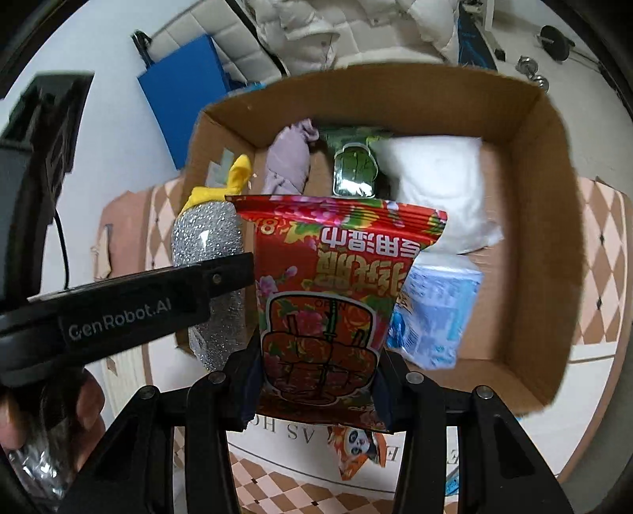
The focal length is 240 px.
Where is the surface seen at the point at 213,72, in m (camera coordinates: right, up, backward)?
(-0.298, 0.580, -0.498)

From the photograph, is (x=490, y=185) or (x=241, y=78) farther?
(x=241, y=78)

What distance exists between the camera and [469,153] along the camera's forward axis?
0.16 meters

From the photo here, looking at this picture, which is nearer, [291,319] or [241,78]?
[291,319]

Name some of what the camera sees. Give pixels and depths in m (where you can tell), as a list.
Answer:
- red snack bag [332, 301]: 0.084 m
- orange snack bag [356, 451]
- blue pack [431, 312]

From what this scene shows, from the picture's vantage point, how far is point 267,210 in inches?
3.08

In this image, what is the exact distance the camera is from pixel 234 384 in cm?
7.7

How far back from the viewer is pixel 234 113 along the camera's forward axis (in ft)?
0.62

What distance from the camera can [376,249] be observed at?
2.97 inches

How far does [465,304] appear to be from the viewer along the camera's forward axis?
16.3cm

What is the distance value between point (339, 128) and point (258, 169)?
0.342 feet

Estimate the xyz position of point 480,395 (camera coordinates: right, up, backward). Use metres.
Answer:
(0.060, -0.046, -0.065)

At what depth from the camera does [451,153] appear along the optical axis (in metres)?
0.16

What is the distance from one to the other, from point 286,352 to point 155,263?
395mm

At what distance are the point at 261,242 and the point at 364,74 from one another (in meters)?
0.15

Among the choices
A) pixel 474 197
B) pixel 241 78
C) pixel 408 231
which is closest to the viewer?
pixel 408 231

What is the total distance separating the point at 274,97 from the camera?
16.9 centimetres
